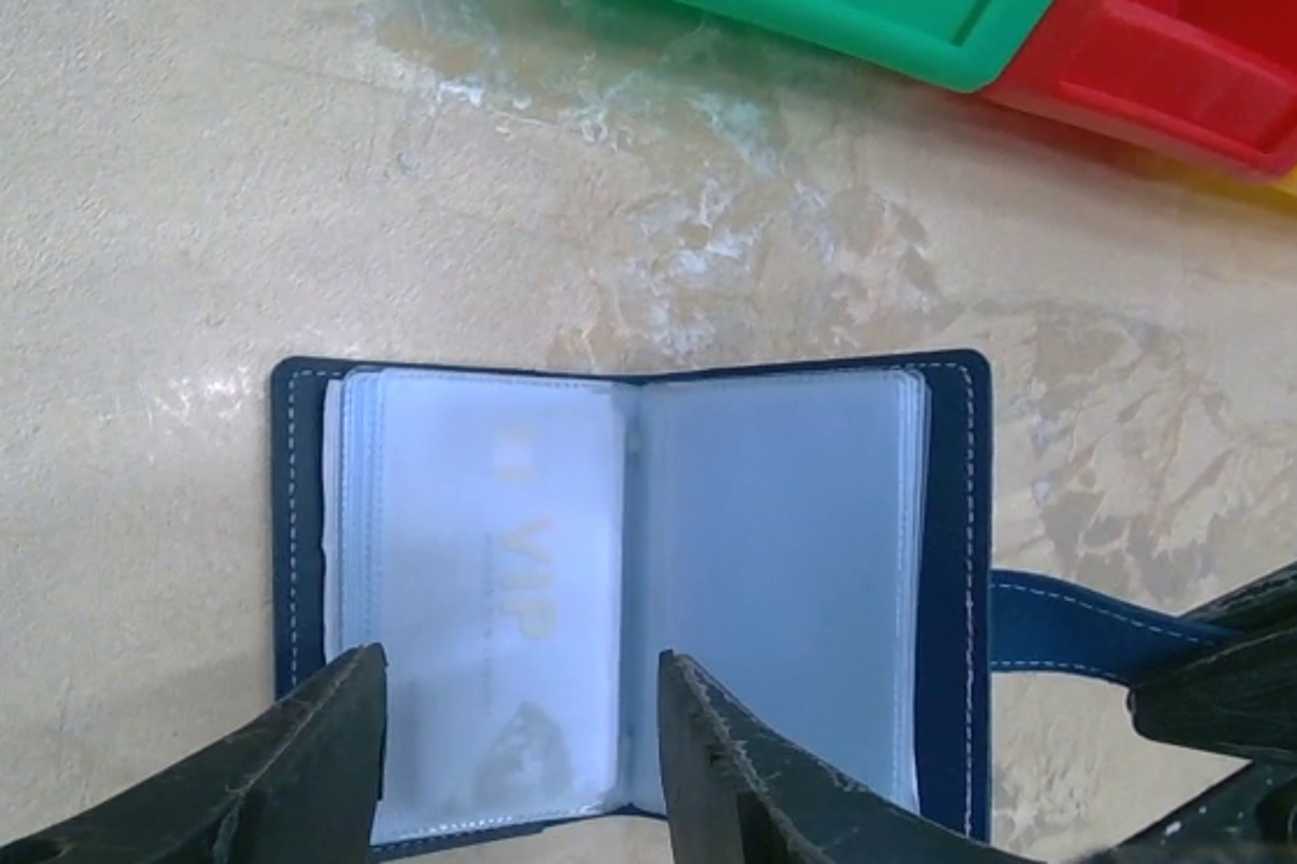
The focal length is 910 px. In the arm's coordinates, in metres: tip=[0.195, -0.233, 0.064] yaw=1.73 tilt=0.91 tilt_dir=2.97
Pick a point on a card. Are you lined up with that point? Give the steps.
Card: at (506, 604)
Where the gripper would land if lowered straight down: (454, 642)
Error right in the picture ≈ 0.011 m
Error up in the picture ≈ 0.007 m
Picture right, in the arm's axes = (cos(yaw), sin(yaw)) = (cos(1.73), sin(1.73)) = (-0.159, 0.987)
Picture up, in the arm's axes = (-sin(yaw), cos(yaw)) = (-0.987, -0.159)
Move = error right × picture right + error up × picture up = 0.011 × (-0.159, 0.987) + 0.007 × (-0.987, -0.159) = (-0.009, 0.010) m
Target = tip + move = (0.195, -0.233) + (-0.009, 0.010) = (0.186, -0.223) m
Length of the move = √((-0.009)² + 0.010²) = 0.013 m
Lined up (within 0.02 m)? 0.013 < 0.02, so yes
